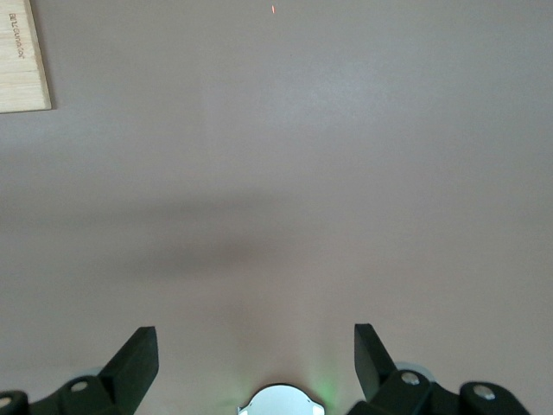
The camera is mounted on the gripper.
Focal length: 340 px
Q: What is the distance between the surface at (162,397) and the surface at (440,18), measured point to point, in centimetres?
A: 92.9 centimetres
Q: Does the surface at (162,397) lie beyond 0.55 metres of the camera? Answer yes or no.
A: yes
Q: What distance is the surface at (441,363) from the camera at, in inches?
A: 27.6 inches
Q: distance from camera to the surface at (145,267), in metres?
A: 0.670 metres
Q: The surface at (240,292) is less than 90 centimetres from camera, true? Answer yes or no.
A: yes
